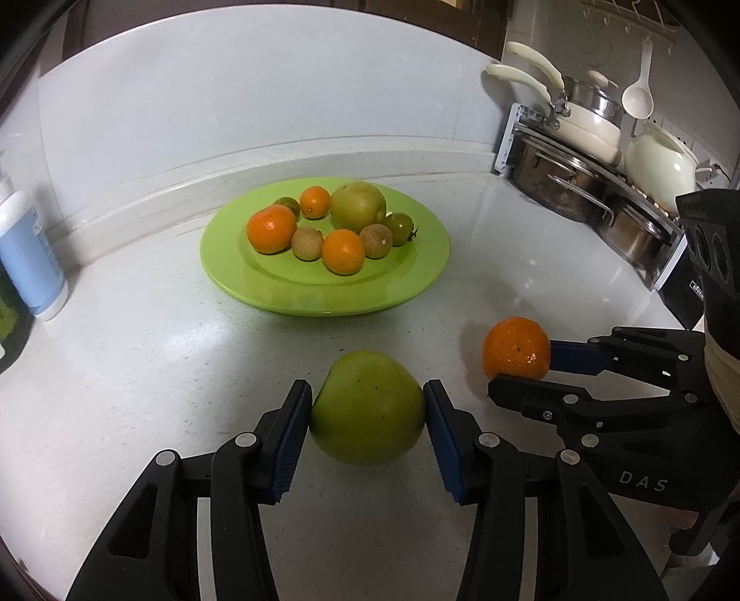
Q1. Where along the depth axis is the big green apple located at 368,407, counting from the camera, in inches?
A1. 3.9in.

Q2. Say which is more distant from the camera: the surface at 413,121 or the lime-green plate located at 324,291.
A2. The surface at 413,121.

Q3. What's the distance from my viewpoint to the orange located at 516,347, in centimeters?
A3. 13.1cm.

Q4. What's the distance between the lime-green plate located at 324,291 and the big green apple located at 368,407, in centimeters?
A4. 10.9cm.

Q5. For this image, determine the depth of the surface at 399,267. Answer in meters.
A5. 0.220m.

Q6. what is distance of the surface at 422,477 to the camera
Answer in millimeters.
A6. 127mm.

